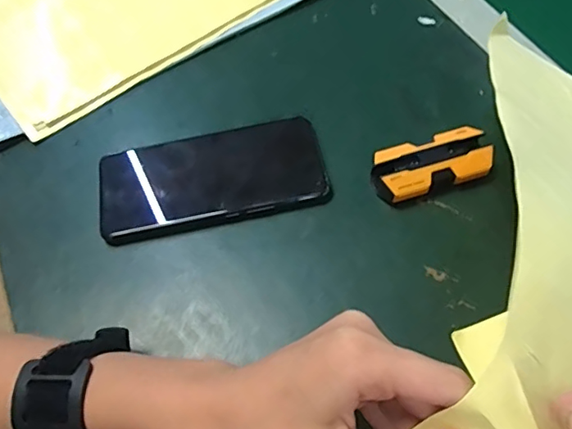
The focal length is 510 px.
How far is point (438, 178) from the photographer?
1.103ft

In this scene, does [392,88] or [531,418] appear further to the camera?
[392,88]

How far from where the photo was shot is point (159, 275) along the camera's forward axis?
0.32m

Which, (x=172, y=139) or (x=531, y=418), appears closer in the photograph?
(x=531, y=418)

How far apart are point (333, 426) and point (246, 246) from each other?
0.16 m

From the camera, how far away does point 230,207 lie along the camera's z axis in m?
0.34

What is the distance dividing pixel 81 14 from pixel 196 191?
21.6cm

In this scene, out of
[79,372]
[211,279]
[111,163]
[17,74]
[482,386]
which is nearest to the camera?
[482,386]

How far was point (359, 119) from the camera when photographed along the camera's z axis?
38.6 centimetres

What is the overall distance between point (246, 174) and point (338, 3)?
0.673 feet

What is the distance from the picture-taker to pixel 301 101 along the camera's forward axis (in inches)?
15.60

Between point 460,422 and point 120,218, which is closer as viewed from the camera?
point 460,422

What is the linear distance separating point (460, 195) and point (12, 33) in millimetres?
386

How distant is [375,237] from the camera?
0.33m

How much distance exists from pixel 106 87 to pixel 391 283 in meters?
0.27

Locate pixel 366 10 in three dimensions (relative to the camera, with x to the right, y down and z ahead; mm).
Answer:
(71, -181, 448)

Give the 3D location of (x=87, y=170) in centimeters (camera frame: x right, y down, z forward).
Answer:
(-14.5, -3.2, 37.0)

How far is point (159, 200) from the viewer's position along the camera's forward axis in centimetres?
34.2

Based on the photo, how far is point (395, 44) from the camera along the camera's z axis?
425 millimetres

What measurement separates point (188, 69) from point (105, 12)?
0.311ft

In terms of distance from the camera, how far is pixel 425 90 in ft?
1.29

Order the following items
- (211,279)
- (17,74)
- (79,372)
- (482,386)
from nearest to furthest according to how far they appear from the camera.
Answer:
(482,386) → (79,372) → (211,279) → (17,74)

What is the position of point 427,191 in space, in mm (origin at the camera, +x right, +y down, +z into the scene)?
(93, -15, 335)
